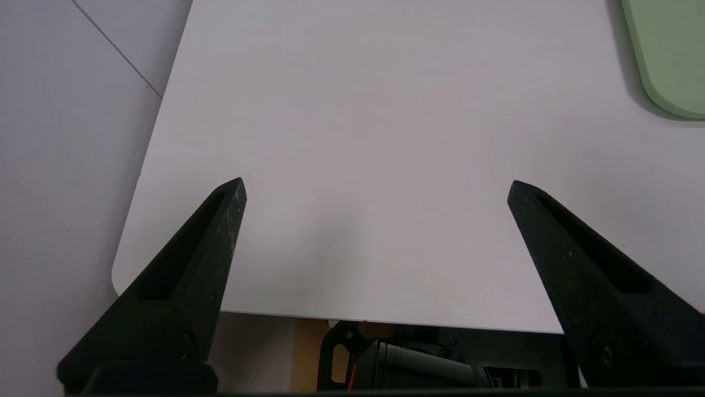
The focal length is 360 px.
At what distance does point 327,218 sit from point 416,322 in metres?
0.100

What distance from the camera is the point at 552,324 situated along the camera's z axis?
0.782 feet

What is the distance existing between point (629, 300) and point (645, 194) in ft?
0.831

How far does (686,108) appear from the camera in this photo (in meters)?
0.277

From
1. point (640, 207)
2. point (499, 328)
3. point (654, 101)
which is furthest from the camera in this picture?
point (654, 101)

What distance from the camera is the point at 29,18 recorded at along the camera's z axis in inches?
8.82

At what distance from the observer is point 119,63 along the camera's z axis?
0.974ft

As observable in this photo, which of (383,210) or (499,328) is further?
(383,210)

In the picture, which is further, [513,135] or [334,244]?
[513,135]

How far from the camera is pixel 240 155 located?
0.991 feet

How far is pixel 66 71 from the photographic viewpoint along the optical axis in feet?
0.818

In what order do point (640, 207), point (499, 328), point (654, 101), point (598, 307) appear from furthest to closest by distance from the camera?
1. point (654, 101)
2. point (640, 207)
3. point (499, 328)
4. point (598, 307)

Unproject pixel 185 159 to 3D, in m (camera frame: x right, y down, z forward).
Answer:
(-0.143, -0.035, 0.305)

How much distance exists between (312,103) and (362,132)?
54 millimetres

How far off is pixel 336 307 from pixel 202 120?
204 millimetres

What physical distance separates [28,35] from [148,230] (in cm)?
14.8

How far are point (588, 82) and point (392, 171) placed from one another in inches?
7.44

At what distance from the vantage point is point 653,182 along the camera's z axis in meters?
0.268

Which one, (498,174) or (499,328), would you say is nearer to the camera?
(499,328)

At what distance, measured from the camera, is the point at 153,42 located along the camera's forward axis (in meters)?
0.337

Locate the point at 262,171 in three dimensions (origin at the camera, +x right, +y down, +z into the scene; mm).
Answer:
(-74, -24, 295)

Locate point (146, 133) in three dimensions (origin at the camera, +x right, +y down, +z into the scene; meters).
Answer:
(-0.193, -0.063, 0.331)

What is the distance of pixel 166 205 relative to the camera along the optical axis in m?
0.291
